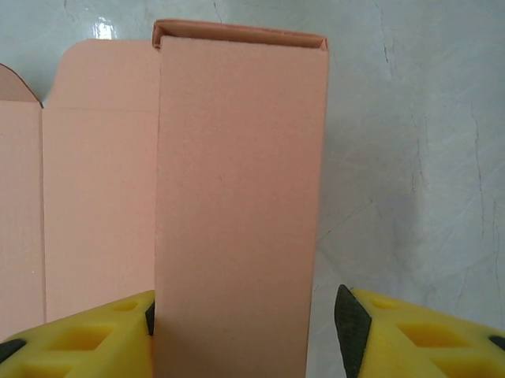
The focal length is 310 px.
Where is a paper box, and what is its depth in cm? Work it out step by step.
Pixel: (242, 90)
Opposite edges: (157, 199), (317, 199)
Span in the image = 317 - 157 = 160 px
Physical span ≈ 3.7 cm
Depth = focal length * physical span / span in the image = 310 * 3.7 / 160 = 7.2 cm
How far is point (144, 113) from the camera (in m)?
0.18
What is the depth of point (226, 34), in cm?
7.1
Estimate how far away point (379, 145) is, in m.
0.17
